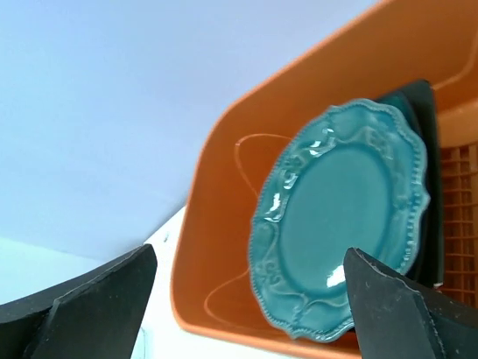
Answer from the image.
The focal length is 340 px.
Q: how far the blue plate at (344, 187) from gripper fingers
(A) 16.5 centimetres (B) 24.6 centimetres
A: (A) 16.5 centimetres
